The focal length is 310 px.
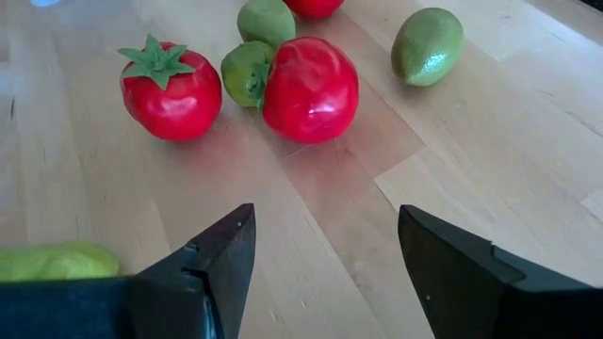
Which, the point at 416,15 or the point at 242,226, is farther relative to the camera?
the point at 416,15

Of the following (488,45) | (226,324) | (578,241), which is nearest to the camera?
(226,324)

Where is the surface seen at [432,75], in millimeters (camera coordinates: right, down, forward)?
(94, -68, 220)

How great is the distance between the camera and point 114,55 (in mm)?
310

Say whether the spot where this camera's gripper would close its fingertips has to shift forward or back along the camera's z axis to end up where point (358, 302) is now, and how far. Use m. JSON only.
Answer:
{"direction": "forward", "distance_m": 0.066}

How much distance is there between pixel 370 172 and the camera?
211 mm

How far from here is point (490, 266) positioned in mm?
67

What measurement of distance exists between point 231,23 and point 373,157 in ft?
0.68

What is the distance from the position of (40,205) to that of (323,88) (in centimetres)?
23.4

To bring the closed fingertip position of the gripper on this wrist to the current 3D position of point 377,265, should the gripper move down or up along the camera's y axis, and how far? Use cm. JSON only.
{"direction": "down", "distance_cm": 3.8}

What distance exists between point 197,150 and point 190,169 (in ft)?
0.05

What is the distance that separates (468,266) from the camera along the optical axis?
0.235ft

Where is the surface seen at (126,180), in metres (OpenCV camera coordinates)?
(-0.134, 0.008, 0.236)

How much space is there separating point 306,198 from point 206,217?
2.76 inches

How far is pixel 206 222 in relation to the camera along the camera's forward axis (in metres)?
0.21

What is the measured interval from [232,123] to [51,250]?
0.462ft

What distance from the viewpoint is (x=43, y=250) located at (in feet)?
0.57

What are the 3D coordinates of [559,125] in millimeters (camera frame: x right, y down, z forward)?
(177, -31, 210)

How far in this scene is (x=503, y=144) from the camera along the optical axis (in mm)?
209

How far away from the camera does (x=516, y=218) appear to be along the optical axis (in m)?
0.18

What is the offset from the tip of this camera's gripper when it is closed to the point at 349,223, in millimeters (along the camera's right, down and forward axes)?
(20, 16, 88)

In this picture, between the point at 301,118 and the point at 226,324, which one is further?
the point at 301,118

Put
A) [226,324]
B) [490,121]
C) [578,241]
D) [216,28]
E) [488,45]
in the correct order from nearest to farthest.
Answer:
[226,324]
[578,241]
[490,121]
[488,45]
[216,28]

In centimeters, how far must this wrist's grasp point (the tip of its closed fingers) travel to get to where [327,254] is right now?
8.8

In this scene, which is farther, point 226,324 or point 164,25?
point 164,25

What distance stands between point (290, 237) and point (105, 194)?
5.81 inches

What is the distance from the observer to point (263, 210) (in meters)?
0.21
